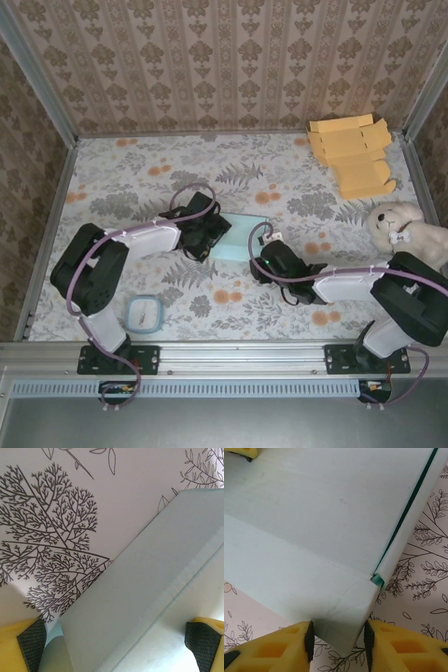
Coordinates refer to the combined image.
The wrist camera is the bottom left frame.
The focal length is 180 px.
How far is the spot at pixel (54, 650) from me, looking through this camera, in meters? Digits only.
0.092
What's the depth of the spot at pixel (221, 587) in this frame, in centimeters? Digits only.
8.8
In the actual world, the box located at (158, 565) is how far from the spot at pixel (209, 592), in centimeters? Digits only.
3.0
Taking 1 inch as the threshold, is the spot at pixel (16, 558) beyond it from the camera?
yes
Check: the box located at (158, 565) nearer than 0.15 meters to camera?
yes
